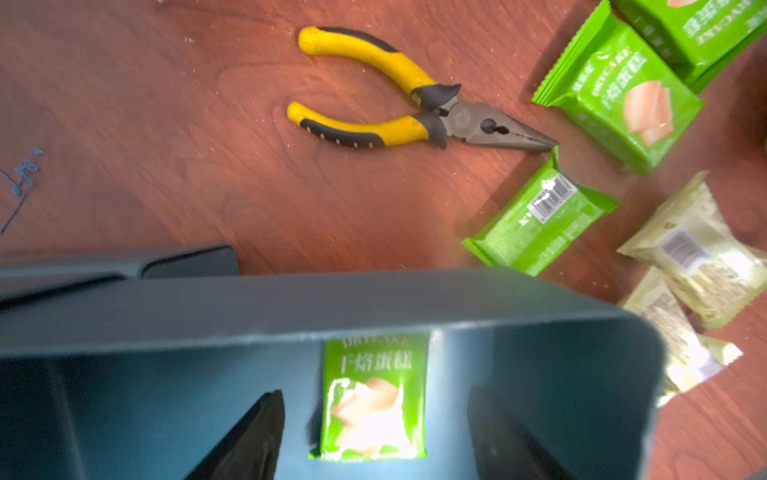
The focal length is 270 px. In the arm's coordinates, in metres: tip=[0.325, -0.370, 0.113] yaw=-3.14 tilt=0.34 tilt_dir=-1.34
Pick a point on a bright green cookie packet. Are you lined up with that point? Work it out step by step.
Bright green cookie packet: at (374, 375)
Spot straight below the gripper: (390, 300)
Gap right in the image ≈ -0.006 m
Gap up in the image ≈ -0.019 m
Image right, in the arm's axes = (cos(yaw), sin(yaw)) = (cos(-3.14), sin(-3.14)) = (-1.000, -0.002)
Image up, in the arm's axes = (-sin(yaw), cos(yaw)) = (0.002, -1.000)
Move = gap right × image right + gap up × image up = -0.006 × (-1.000, -0.002) + (-0.019) × (0.002, -1.000) = (0.006, 0.019) m
Target = tip + move = (0.325, -0.370) + (0.006, 0.019) = (0.331, -0.351) m
Length of the move = √(0.006² + 0.019²) = 0.01992 m
Lined up (within 0.02 m)? 0.01992 < 0.02, so yes
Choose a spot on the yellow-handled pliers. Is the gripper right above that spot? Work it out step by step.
Yellow-handled pliers: at (477, 124)
Spot straight below the gripper: (390, 300)
Gap right in the image ≈ 0.052 m
Gap up in the image ≈ 0.106 m
Image right, in the arm's axes = (cos(yaw), sin(yaw)) = (cos(-3.14), sin(-3.14)) = (-1.000, -0.002)
Image up, in the arm's axes = (-sin(yaw), cos(yaw)) = (0.002, -1.000)
Move = gap right × image right + gap up × image up = 0.052 × (-1.000, -0.002) + 0.106 × (0.002, -1.000) = (-0.052, -0.106) m
Target = tip + move = (0.325, -0.370) + (-0.052, -0.106) = (0.273, -0.476) m
Length of the move = √((-0.052)² + (-0.106)²) = 0.118 m
Lined up (within 0.02 m)? 0.118 ≥ 0.02, so no
